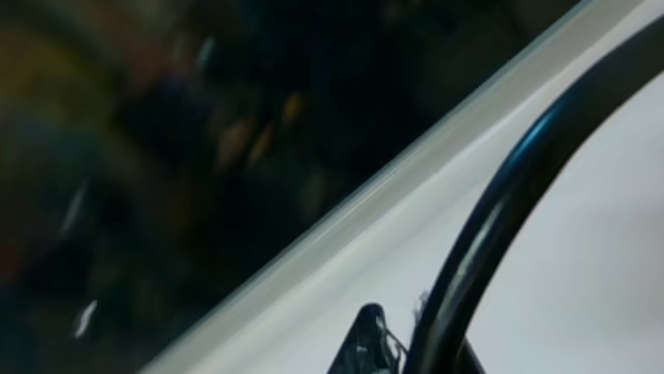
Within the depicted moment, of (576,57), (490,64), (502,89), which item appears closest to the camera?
(576,57)

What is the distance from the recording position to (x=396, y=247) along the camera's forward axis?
37.5 centimetres

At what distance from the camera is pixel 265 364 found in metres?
0.407

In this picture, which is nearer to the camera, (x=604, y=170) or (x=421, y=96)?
(x=604, y=170)

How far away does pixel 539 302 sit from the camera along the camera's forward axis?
390 mm

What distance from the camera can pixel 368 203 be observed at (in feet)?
1.254

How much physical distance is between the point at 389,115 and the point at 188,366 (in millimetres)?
227

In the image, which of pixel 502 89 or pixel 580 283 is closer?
pixel 502 89

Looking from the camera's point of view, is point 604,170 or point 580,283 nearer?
point 604,170

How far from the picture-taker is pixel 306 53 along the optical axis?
1.270ft

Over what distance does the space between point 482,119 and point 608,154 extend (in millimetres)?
84

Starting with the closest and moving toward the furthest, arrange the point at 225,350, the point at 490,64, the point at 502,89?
the point at 502,89 → the point at 490,64 → the point at 225,350

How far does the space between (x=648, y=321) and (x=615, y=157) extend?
0.135 meters

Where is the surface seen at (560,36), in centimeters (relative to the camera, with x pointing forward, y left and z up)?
(33.9, -14.2, 9.4)

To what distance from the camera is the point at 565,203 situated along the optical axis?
365 millimetres

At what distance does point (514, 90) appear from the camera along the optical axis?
0.348m

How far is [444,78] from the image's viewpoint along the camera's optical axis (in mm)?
383

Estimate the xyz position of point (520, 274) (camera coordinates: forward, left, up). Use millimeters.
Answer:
(382, -128, -59)

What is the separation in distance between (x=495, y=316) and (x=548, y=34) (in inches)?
7.64

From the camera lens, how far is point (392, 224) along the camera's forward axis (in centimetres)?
37.2

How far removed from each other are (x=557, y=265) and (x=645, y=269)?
66mm

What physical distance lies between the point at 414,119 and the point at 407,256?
0.314 feet

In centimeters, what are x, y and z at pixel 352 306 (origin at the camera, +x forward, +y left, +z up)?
(39.1, -1.5, -7.9)
